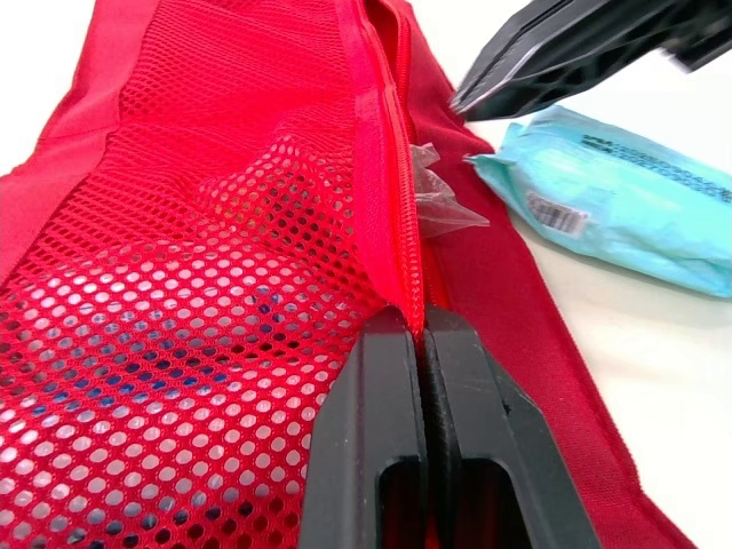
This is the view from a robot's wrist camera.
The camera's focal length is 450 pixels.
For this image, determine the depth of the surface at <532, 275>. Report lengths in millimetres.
153
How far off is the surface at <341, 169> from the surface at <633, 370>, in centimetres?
10.8
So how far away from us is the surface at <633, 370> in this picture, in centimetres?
13.7
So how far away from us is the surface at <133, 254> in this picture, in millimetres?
120
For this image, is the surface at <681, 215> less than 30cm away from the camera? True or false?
True.
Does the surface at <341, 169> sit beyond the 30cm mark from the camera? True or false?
False.
